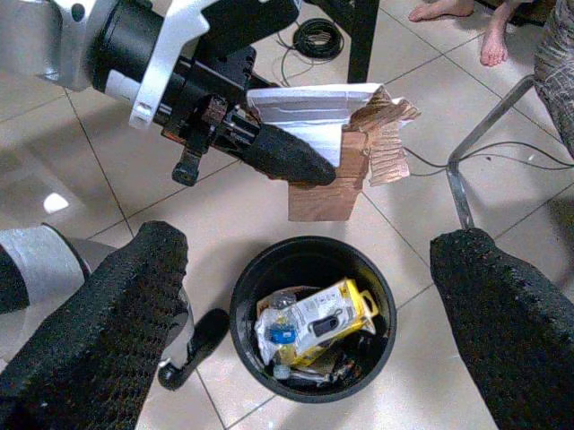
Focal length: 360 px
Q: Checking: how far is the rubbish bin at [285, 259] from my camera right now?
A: 0.637 meters
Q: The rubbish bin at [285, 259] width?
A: 0.248 meters
